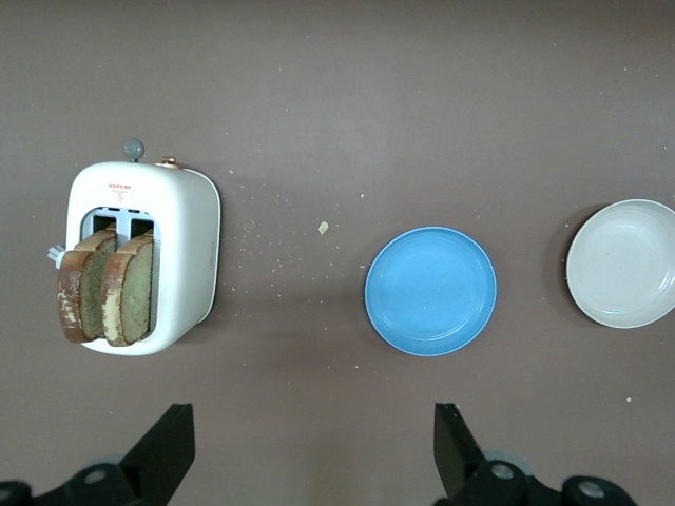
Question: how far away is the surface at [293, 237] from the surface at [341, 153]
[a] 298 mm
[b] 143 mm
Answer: [b]

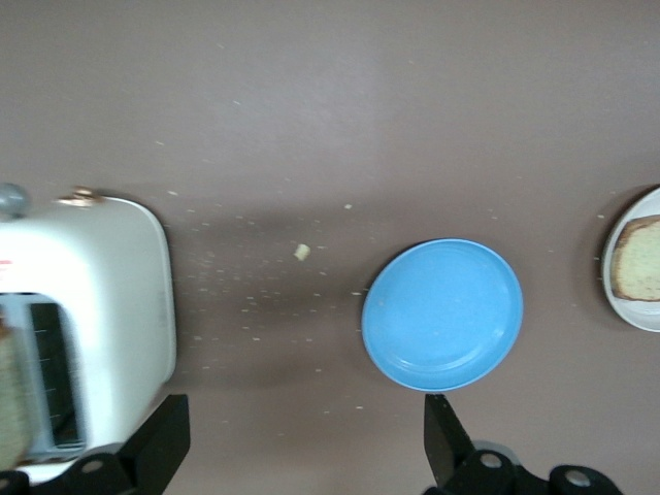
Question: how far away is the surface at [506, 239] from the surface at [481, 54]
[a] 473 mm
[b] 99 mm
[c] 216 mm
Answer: [c]

